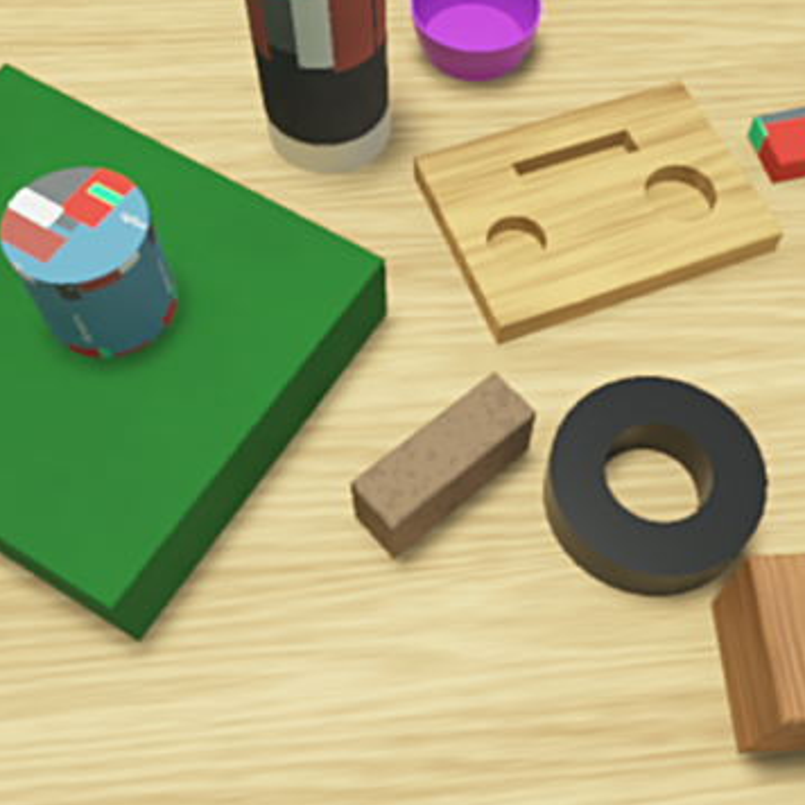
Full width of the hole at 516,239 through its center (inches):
0.8
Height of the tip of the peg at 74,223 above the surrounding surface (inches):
1.5
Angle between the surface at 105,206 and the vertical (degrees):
90
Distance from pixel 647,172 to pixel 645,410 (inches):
4.0
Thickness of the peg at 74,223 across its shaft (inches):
1.5
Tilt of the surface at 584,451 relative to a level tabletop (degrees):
0
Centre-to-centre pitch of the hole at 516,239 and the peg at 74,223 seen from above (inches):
5.2
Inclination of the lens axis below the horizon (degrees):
62
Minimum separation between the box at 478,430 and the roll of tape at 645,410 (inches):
0.3
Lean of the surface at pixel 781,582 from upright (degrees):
90
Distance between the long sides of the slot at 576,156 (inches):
0.4
